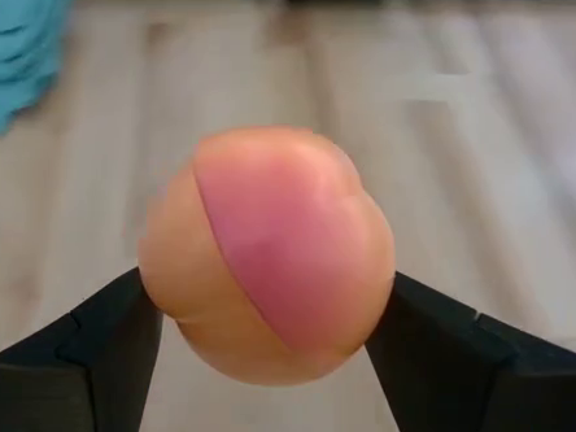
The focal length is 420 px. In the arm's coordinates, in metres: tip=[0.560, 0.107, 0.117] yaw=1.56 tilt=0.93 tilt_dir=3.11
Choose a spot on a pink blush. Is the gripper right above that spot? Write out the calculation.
Pink blush: at (266, 253)
Going straight down, the gripper lands at: (266, 276)
Offset right in the image ≈ -0.004 m
Offset up in the image ≈ -0.010 m (measured parallel to the ground, though from here the point appears above the landing spot)
Image right, in the arm's axes = (cos(yaw), sin(yaw)) = (cos(1.56), sin(1.56)) = (0.011, 1.000)
Image up, in the arm's axes = (-sin(yaw), cos(yaw)) = (-1.000, 0.011)
Move = offset right × image right + offset up × image up = -0.004 × (0.011, 1.000) + (-0.010) × (-1.000, 0.011) = (0.010, -0.004) m
New position = tip + move = (0.560, 0.107) + (0.010, -0.004) = (0.570, 0.103) m
Distance to move = √(0.010² + (-0.004)²) = 0.011 m
Lined up (within 0.02 m)? 0.011 < 0.02, so yes
